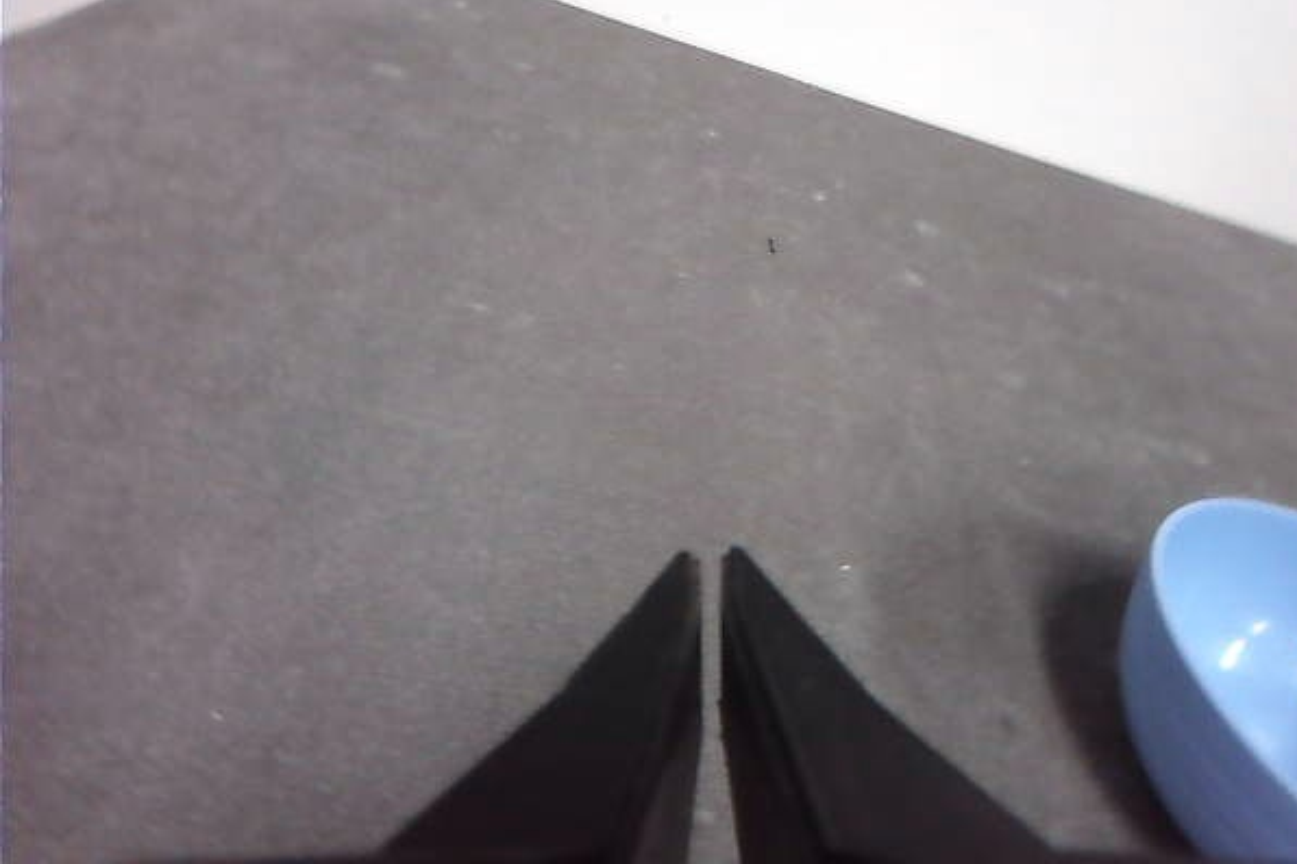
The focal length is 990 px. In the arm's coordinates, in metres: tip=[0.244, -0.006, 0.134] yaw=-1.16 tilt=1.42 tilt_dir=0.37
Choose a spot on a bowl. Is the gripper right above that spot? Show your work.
Bowl: pixel (1276, 680)
Where the gripper would land: below the picture
Gap right in the picture ≈ 0.211 m
Gap up in the picture ≈ 0.124 m
Picture right, in the arm's axes = (cos(yaw), sin(yaw)) = (cos(-1.16), sin(-1.16)) = (0.399, -0.917)
Picture up, in the arm's axes = (-sin(yaw), cos(yaw)) = (0.917, 0.399)
Move = gap right * picture right + gap up * picture up = 0.211 * (0.399, -0.917) + 0.124 * (0.917, 0.399) = (0.198, -0.144) m
Target = tip + move = (0.244, -0.006) + (0.198, -0.144) = (0.442, -0.150) m
Distance to move = sqrt(0.198^2 + (-0.144)^2) = 0.245 m
Lined up (within 0.02 m)? 0.245 >= 0.02, so no
